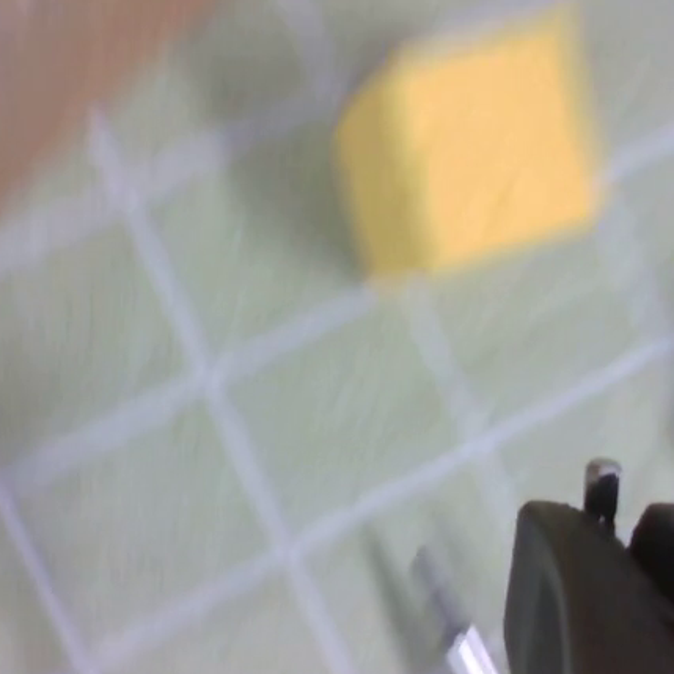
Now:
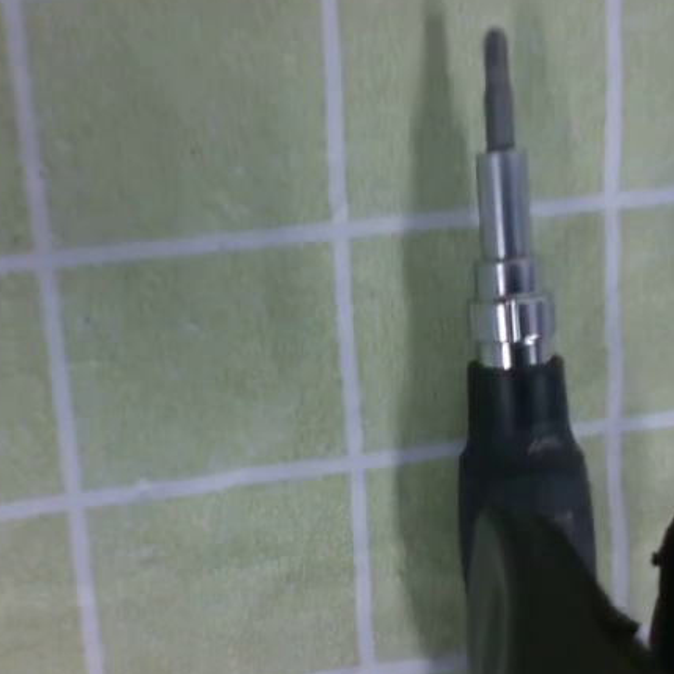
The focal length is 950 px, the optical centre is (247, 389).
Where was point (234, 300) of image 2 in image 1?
out of view
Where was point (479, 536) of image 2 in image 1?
on the gripper
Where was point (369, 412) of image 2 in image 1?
out of view
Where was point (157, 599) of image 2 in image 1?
out of view
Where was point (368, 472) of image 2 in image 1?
out of view
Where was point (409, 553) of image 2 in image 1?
out of view
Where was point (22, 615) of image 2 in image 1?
out of view
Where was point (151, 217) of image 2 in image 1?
out of view
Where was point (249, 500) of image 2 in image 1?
out of view
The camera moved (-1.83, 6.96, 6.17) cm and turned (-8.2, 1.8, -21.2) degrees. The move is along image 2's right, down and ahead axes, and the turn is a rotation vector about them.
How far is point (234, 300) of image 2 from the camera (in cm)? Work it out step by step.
Match in image 1: out of view, so can't triangulate
Depth ~ 15.5 cm
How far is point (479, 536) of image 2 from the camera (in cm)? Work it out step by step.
Match in image 1: it moves with the camera, so can't triangulate
Depth ~ 11.0 cm
